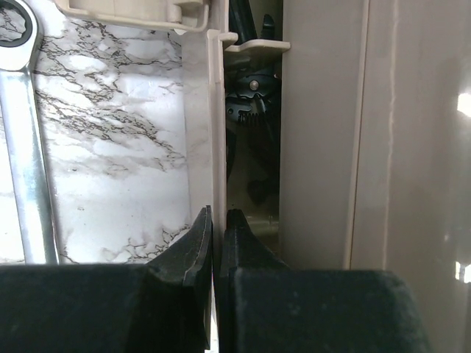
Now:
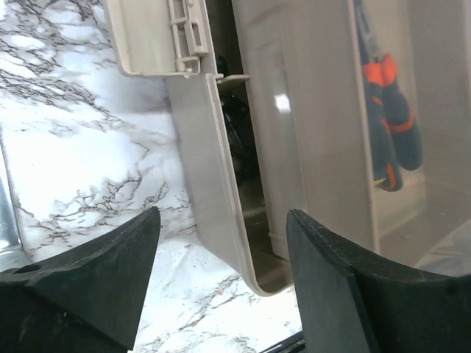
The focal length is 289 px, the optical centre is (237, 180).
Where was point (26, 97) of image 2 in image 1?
[80, 131]
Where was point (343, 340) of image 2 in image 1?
on the gripper
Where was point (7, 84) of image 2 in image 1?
[61, 116]
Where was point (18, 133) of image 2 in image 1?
[69, 173]
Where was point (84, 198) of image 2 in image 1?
[134, 247]
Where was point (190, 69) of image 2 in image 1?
moved
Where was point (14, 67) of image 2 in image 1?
[70, 95]
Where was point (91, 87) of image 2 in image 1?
[154, 117]
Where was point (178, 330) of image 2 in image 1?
out of view
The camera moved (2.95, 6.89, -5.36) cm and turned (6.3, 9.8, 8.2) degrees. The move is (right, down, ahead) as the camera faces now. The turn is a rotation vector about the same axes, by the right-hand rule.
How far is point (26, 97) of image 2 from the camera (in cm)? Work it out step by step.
In image 1: (80, 131)
Lens distortion: small
Corrected for the turn = (80, 131) rotated by (-6.3, -9.8, -8.2) degrees = (7, 188)
Parallax in y = 188 - 97 = 91 px
Pixels from centre = 188 - 180 = 8 px
Depth = (focal length * move down - pixels from centre * move ahead) / parallax = (289 * 6.89 - 8 * (-5.36)) / 91 = (1991.21 - (-42.88)) / 91 = 2034.09 / 91 = 22.4 cm
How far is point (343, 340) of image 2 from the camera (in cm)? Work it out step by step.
In image 1: it moves with the camera, so can't triangulate
Estimated depth ~ 7.5 cm
